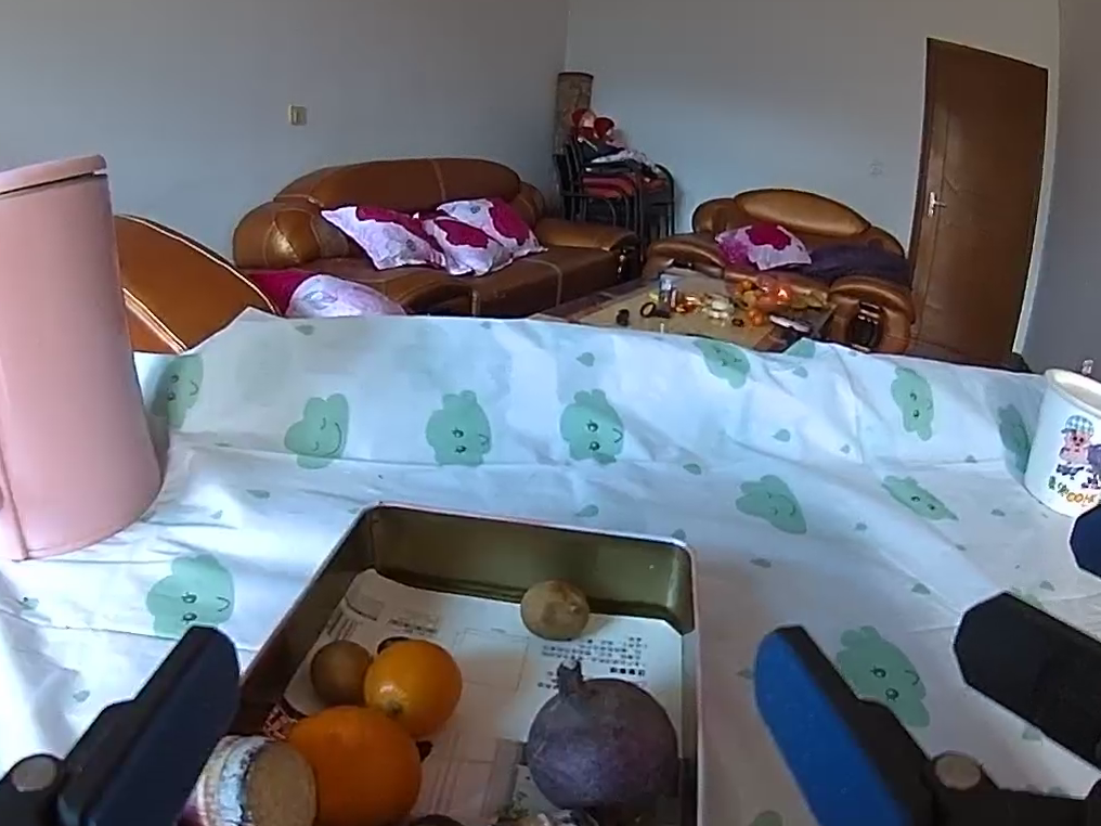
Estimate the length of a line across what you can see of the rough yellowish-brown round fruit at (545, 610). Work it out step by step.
Real size ≈ 3.0 cm
Opposite edges: (520, 610), (590, 610)
Apparent size = 590 - 520 = 70 px
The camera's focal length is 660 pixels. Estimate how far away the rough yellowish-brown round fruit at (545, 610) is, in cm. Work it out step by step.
Distance from the camera = focal length · real size / apparent size = 660 · 3.0 / 70 = 28.3 cm
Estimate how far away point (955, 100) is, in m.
3.072
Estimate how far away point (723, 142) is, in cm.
395.8
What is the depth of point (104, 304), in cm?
32.2
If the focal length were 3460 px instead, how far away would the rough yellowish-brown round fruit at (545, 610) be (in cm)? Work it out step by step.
Distance from the camera = focal length · real size / apparent size = 3460 · 3.0 / 70 = 148.3 cm
